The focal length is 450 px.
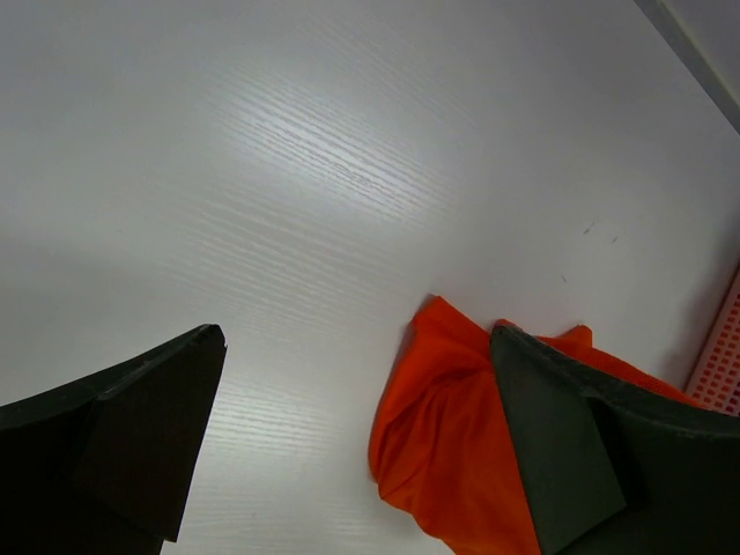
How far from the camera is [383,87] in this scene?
30.4 centimetres

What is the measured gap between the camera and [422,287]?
35.6 centimetres

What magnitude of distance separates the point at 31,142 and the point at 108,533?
8.58 inches

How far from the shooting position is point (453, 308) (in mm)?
365

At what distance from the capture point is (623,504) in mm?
72

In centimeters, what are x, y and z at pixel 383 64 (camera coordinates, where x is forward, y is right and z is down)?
(30.0, 0.7, -14.7)

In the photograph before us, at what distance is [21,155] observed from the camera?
8.79 inches

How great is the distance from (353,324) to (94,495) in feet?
0.840

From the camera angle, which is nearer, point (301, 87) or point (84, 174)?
point (84, 174)

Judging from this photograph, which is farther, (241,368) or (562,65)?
(562,65)

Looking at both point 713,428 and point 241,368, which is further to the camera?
point 241,368

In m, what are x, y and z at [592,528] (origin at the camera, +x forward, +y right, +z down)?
(0.084, 0.041, 0.046)

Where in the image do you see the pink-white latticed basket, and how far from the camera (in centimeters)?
[719, 370], 55.7 centimeters

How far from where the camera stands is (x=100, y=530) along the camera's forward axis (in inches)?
3.29

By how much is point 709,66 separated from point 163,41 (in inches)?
20.82

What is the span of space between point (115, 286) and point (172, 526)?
18.3 centimetres

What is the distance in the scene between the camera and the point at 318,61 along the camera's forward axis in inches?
11.04

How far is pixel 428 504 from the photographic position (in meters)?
0.350
